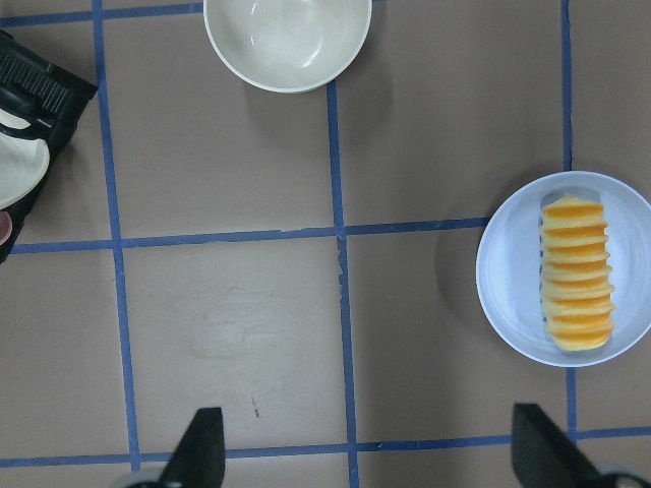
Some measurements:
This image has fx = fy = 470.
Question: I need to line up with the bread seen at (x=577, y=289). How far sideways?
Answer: Right 22.7 cm

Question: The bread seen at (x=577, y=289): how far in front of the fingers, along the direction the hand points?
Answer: Approximately 30.0 cm

